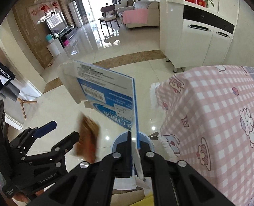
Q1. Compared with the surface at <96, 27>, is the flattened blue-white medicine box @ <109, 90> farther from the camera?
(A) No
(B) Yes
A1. A

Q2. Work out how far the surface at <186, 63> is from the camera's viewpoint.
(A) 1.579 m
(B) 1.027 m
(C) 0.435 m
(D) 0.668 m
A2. B

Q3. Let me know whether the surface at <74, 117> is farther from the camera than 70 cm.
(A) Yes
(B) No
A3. A

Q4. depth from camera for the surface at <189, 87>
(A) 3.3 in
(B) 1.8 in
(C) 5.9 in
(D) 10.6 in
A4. C

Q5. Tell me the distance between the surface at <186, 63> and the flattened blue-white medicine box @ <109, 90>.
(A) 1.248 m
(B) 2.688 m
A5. A

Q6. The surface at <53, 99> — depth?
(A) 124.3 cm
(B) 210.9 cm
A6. A

